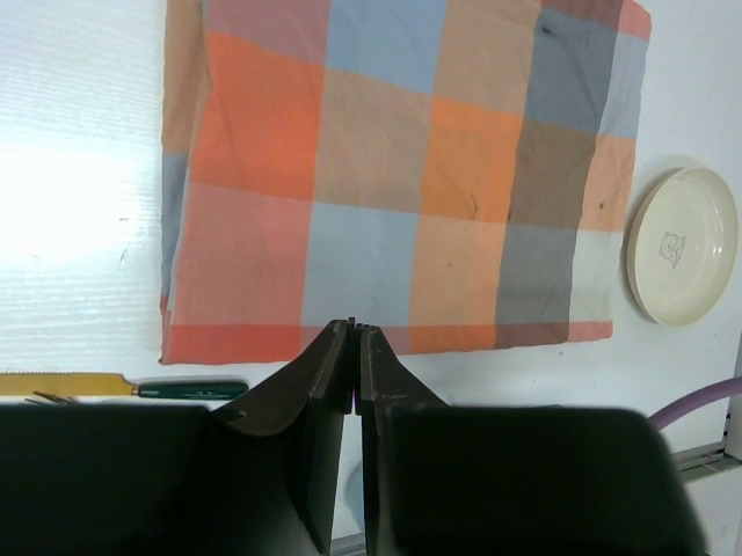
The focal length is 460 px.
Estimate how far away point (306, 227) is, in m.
0.370
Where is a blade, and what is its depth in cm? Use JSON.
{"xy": [71, 385], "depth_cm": 32.0}
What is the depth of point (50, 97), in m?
0.291
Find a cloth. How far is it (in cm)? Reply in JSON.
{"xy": [410, 167], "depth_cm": 39.9}
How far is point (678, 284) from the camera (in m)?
0.582
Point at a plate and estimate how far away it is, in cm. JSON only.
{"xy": [681, 254], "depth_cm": 57.5}
